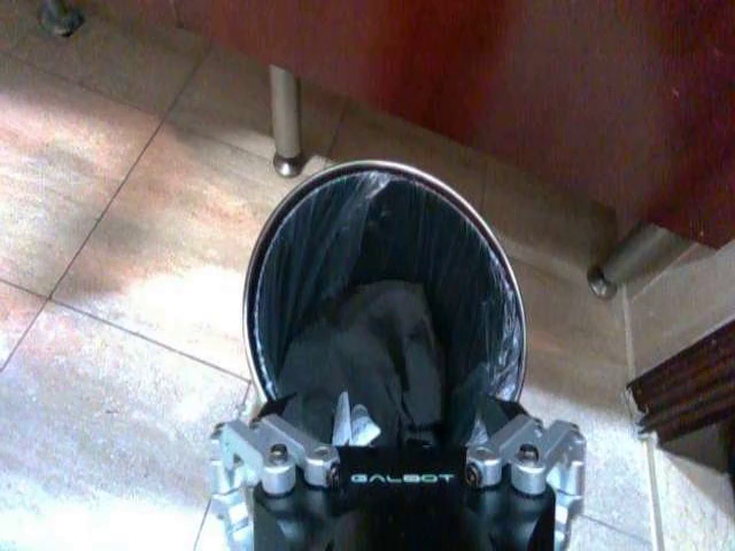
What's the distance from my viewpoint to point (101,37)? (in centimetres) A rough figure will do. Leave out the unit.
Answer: 72
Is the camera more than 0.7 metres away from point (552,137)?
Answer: No.
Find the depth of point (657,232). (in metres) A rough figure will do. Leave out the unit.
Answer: 0.56
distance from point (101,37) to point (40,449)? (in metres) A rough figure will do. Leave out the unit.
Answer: 0.59
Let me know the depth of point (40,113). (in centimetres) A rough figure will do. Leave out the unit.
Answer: 64
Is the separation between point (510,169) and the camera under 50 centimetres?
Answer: No.
